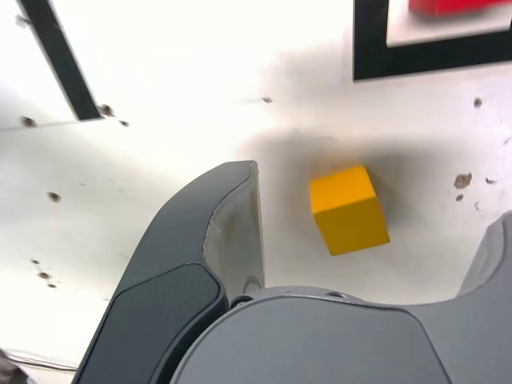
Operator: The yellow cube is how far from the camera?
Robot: Approx. 191 millimetres.
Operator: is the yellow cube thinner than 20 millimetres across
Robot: No.
